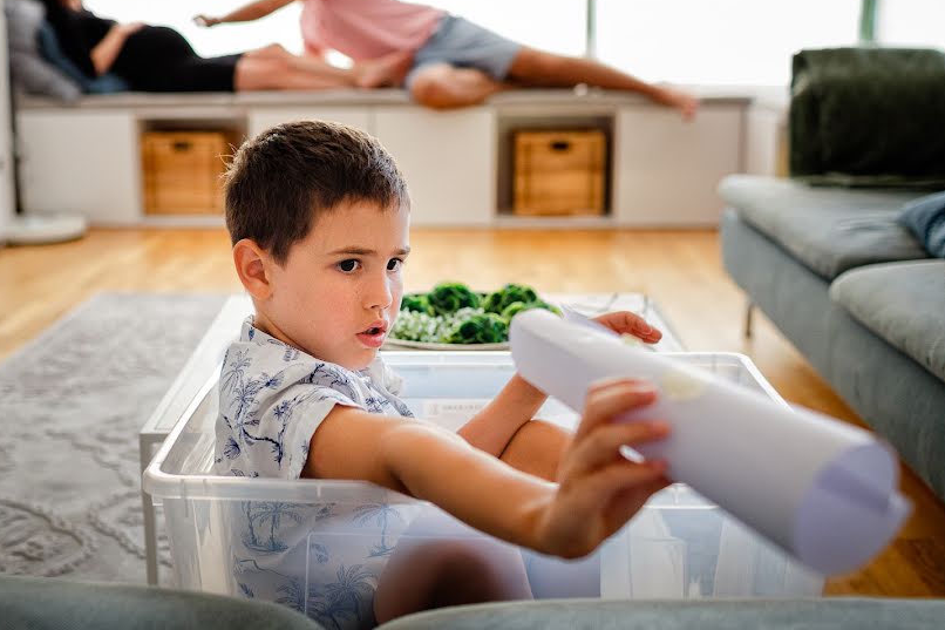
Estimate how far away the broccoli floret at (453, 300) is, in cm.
183.7
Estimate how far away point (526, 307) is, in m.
1.74
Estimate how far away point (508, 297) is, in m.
1.83
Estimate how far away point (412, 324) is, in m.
1.71
